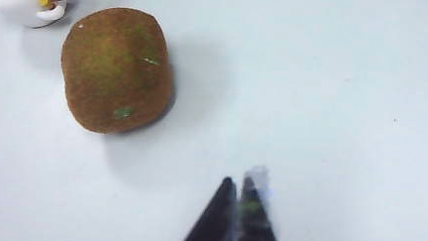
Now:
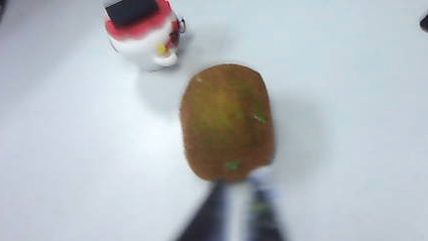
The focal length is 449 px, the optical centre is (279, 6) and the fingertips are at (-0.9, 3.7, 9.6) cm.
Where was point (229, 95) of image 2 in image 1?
[114, 38]
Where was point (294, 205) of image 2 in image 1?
[193, 147]
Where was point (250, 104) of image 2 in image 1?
[140, 47]
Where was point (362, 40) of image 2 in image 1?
out of view
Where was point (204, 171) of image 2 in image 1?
[91, 121]
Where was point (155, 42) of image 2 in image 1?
out of view
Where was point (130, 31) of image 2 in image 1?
out of view
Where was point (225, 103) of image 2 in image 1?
[110, 47]
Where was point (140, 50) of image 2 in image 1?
[18, 3]
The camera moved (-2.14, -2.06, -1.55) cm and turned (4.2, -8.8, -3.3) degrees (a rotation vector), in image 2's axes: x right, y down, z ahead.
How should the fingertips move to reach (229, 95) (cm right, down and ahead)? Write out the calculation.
Match in image 1: (114, 38)
Lens distortion: small
Without the rotation = (114, 38) rotated by (-4.2, 8.8, 3.3) degrees = (185, 62)
Parallax in x = 185 - 229 = -44 px
Pixels from centre = 185 - 279 = -94 px
Depth = (focal length * move right - pixels from centre * move ahead) / parallax = (449 * (-2.14) - (-94) * (-1.55)) / (-44) = (-960.86 - 145.7) / (-44) = -1106.56 / (-44) = 25.1 cm
Right of the camera = (x - centre x) * depth / focal length = (229 - 279) * 25.1 / 449 = -2.8 cm
Down from the camera = (y - centre y) * depth / focal length = (95 - 6) * 25.1 / 449 = 5.0 cm
Offset = (right, down, depth) - fingertips = (-2.8, 5.0, 25.1) - (-0.9, 3.7, 9.6) = (-1.9, 1.3, 15.5) cm
Would the fingertips close on that exact spot? no
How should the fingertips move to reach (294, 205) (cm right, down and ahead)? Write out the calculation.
Match in image 1: (193, 147)
Lens distortion: small
Without the rotation = (193, 147) rotated by (-4.2, 8.8, 3.3) degrees = (253, 178)
Parallax in x = 253 - 294 = -41 px
Pixels from centre = 253 - 279 = -26 px
Depth = (focal length * move right - pixels from centre * move ahead) / parallax = (449 * (-2.14) - (-26) * (-1.55)) / (-41) = (-960.86 - 40.3) / (-41) = -1001.16 / (-41) = 24.4 cm
Right of the camera = (x - centre x) * depth / focal length = (294 - 279) * 24.4 / 449 = 0.8 cm
Down from the camera = (y - centre y) * depth / focal length = (205 - 6) * 24.4 / 449 = 10.8 cm
Offset = (right, down, depth) - fingertips = (0.8, 10.8, 24.4) - (-0.9, 3.7, 9.6) = (1.7, 7.1, 14.8) cm
Would the fingertips close on that exact spot? no
